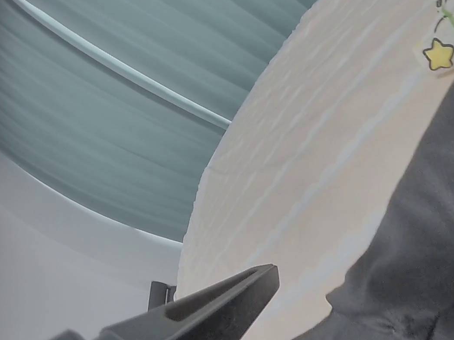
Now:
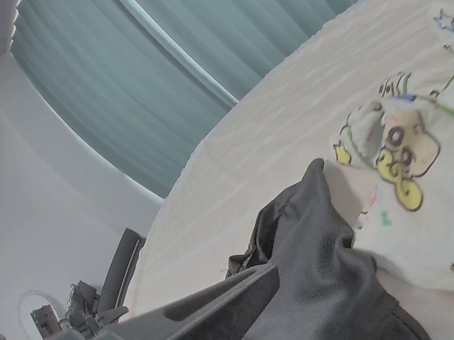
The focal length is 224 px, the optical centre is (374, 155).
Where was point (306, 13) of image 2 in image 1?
[278, 15]
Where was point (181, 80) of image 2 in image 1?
[169, 116]
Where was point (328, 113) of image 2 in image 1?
[367, 62]
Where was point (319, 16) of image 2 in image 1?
[290, 15]
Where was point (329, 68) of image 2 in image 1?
[338, 37]
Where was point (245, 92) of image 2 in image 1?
[237, 107]
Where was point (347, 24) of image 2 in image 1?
[332, 3]
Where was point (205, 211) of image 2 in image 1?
[243, 219]
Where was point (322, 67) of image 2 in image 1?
[328, 40]
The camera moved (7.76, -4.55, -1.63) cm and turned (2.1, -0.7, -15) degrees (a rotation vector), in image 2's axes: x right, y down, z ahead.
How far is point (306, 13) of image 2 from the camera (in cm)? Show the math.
Match in image 1: (278, 15)
Lens distortion: too large to triangulate
Estimated depth ≈ 108.1 cm
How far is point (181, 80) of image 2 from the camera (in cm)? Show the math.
Match in image 1: (169, 116)
Lens distortion: too large to triangulate
Estimated depth ≈ 113.8 cm
